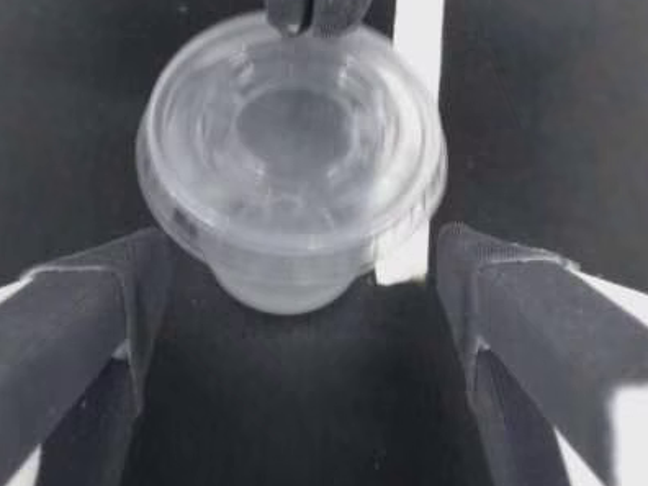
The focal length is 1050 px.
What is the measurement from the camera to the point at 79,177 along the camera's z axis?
182 mm

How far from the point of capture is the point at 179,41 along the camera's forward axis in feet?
0.63

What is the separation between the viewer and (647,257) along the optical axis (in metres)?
0.18

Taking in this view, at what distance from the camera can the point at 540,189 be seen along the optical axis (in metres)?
0.19

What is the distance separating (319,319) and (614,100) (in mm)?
69

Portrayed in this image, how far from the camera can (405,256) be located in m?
0.18

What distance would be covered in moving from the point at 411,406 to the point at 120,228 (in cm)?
5.8

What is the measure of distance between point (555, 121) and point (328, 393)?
2.58 inches

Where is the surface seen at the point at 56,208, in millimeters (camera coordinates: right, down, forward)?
(-46, -6, 180)

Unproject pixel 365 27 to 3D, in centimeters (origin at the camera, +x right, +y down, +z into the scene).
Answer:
(0.8, -4.1, 19.5)

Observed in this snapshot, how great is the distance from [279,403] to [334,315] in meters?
0.02

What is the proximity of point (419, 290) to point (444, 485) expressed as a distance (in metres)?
0.03

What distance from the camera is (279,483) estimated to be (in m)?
0.17

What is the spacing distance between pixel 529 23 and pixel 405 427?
0.265 feet

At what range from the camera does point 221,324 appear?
0.576 feet

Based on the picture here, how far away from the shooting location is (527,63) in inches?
7.67

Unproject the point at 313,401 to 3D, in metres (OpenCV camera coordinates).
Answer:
(-0.002, 0.026, 0.172)

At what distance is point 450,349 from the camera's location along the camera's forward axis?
0.18 meters
